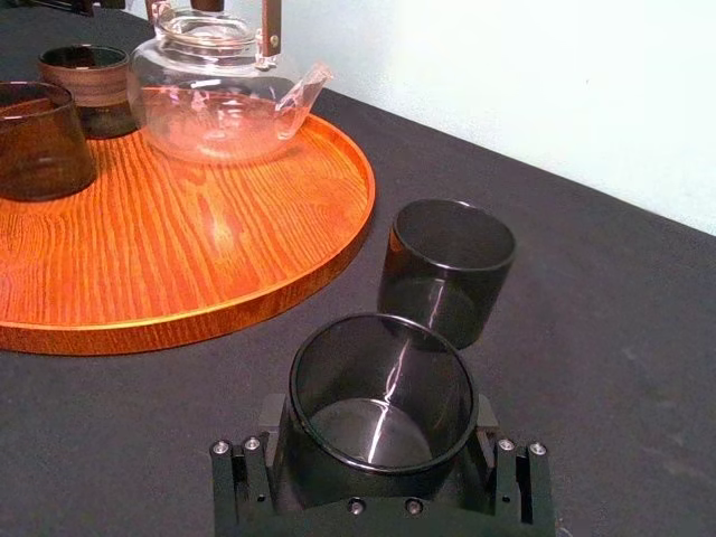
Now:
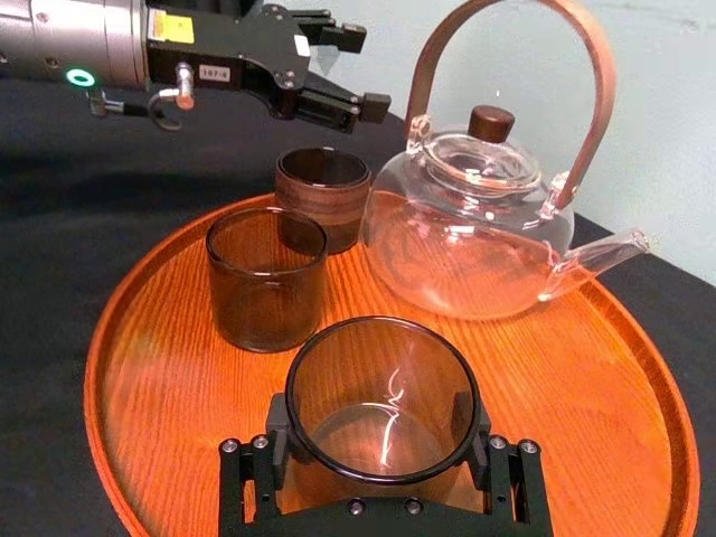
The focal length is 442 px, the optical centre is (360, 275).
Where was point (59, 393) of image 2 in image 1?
out of view
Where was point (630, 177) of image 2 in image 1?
[378, 58]
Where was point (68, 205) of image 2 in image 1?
out of view
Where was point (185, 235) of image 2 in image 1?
out of view
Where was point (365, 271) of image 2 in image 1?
[145, 145]
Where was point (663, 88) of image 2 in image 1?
out of view
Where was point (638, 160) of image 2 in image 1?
[379, 43]
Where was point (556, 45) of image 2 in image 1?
out of view
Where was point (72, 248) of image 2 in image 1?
out of view
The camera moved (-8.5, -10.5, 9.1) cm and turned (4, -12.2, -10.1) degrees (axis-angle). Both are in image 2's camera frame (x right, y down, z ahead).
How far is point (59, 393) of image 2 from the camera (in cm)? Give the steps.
Same point in image 1: out of view, so can't triangulate
Depth ≈ 22.0 cm
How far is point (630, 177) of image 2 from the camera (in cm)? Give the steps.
Same point in image 1: (378, 58)
Lens distortion: small
Corrected for the turn = (378, 58) rotated by (-4, 12.2, 10.1) degrees = (508, 102)
Disparity in x = 508 - 630 = -122 px
Pixels from centre = 508 - 360 = 148 px
Depth = (focal length · move right - pixels from centre · move ahead) / disparity = (442 · (-8.5) - 148 · 9.1) / (-122) = (-3757 - 1346.8) / (-122) = -5103.8 / (-122) = 41.8 cm
